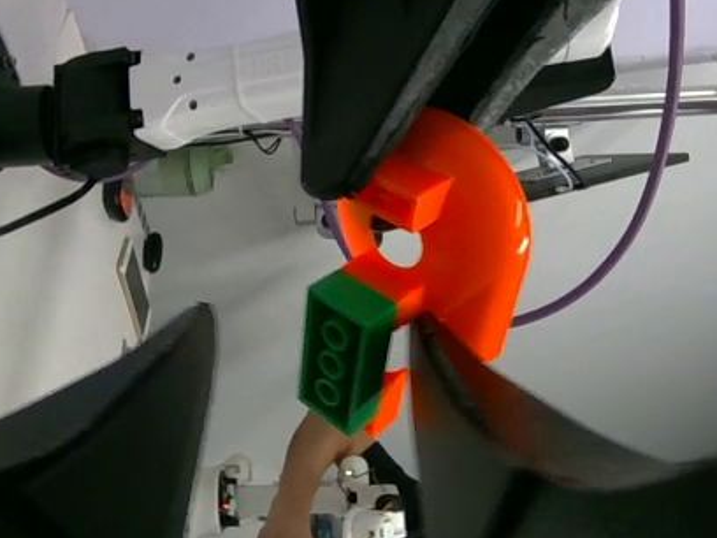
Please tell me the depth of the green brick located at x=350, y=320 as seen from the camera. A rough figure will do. Approx. 13 centimeters
